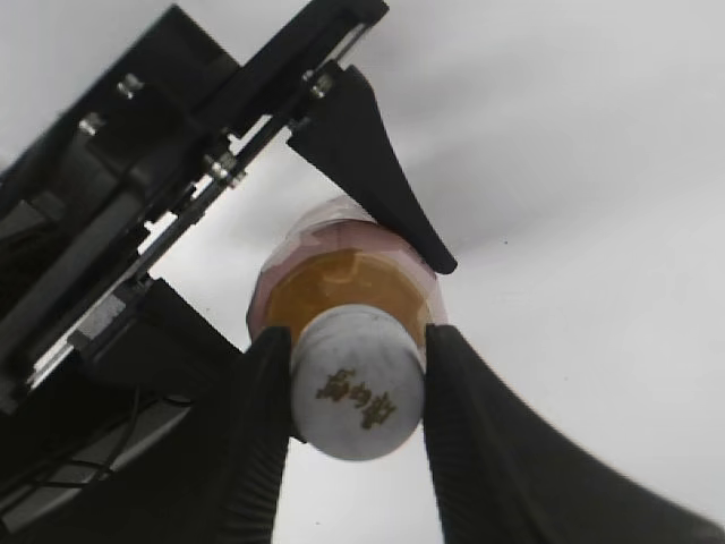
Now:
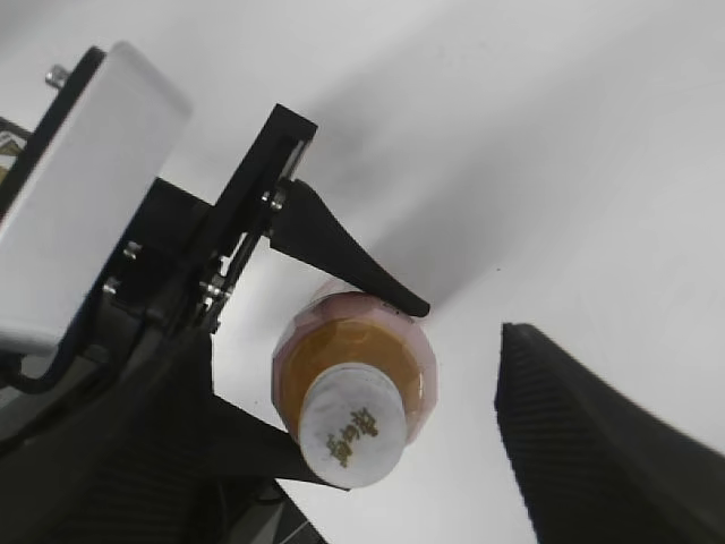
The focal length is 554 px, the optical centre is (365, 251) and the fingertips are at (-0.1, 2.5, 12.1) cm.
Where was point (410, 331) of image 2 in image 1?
[432, 287]
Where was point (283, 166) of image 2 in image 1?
[334, 46]
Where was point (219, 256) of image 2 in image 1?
[228, 134]
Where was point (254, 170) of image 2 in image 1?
[299, 40]
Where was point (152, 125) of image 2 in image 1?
out of view
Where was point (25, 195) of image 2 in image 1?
out of view
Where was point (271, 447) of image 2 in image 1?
[213, 365]
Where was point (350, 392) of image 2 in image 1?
[369, 341]
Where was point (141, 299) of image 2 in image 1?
[125, 153]
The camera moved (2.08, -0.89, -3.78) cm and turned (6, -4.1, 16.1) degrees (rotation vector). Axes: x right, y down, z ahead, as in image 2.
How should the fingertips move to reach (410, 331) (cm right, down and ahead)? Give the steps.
In image 1: (432, 287)
Lens distortion: small
With the camera's turn undone = (432, 287) rotated by (-6, 4.1, -16.1) degrees = (489, 320)
Parallax in x = 489 − 410 = 79 px
Pixels from centre = 489 − 365 = 124 px
Depth = (focal length × move right − pixels from centre × move ahead) ÷ parallax = (554 × 2.08 − 124 × (-3.78)) ÷ 79 = (1152.32 − (-468.72)) ÷ 79 = 1621.04 ÷ 79 = 20.5 cm
Right of the camera = (x − centre x) × depth ÷ focal length = (410 − 365) × 20.5 ÷ 554 = 1.7 cm
Down from the camera = (y − centre y) × depth ÷ focal length = (331 − 251) × 20.5 ÷ 554 = 3.0 cm
From the fingertips = (right, down, depth) − fingertips = (1.7, 3.0, 20.5) − (-0.1, 2.5, 12.1) = (1.8, 0.5, 8.4) cm
Between the fingers? no
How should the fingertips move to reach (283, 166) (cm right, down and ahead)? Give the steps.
In image 1: (334, 46)
Lens distortion: small
With the camera's turn undone = (334, 46) rotated by (-6, 4.1, -16.1) degrees = (328, 120)
Parallax in y = 120 − 166 = -46 px
Pixels from centre = 120 − 251 = -131 px
Depth = (focal length × move down − pixels from centre × move ahead) ÷ parallax = (554 × (-0.89) − (-131) × (-3.78)) ÷ (-46) = (-493.06 − 495.18) ÷ (-46) = -988.24 ÷ (-46) = 21.5 cm
Right of the camera = (x − centre x) × depth ÷ focal length = (283 − 365) × 21.5 ÷ 554 = -3.2 cm
Down from the camera = (y − centre y) × depth ÷ focal length = (166 − 251) × 21.5 ÷ 554 = -3.3 cm
From the fingertips = (right, down, depth) − fingertips = (-3.2, -3.3, 21.5) − (-0.1, 2.5, 12.1) = (-3.1, -5.8, 9.4) cm
Between the fingers? no
